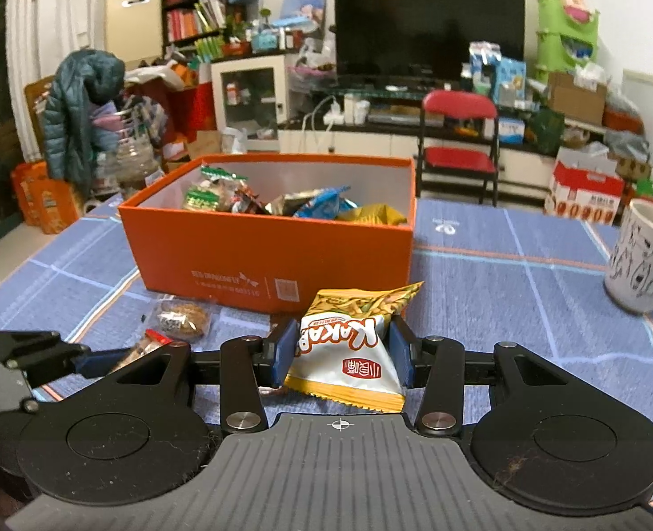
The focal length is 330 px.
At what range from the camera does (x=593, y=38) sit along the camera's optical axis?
3.258ft

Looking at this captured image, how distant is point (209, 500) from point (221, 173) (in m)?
0.34

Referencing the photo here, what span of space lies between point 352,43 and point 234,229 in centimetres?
171.6

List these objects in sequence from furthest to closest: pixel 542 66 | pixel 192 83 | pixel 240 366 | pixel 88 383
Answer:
1. pixel 192 83
2. pixel 542 66
3. pixel 88 383
4. pixel 240 366

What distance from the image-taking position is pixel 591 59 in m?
1.07

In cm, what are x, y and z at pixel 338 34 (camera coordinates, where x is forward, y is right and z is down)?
(149.1, 4.7, -125.8)

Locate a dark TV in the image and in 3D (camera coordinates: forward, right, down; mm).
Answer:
(426, 26), at (1308, 499, -1216)

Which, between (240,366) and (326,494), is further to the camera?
(240,366)

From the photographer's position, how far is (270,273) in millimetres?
277

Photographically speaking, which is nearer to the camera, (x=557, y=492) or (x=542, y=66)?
(x=557, y=492)

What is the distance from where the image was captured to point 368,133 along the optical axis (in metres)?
1.44

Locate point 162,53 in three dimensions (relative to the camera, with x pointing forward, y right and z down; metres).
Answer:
(1.840, -1.229, -1.514)

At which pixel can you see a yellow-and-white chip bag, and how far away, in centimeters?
(350, 346), 12.3 centimeters

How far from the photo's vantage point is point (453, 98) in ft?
3.64

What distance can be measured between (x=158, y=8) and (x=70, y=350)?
8.542 feet

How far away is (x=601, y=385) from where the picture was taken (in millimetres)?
200

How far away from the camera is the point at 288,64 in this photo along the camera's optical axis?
1.49 m

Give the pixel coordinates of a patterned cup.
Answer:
(644, 257)

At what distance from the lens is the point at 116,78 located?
3.704ft

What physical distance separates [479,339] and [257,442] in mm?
262

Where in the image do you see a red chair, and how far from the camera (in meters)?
[460,141], 1.318 meters
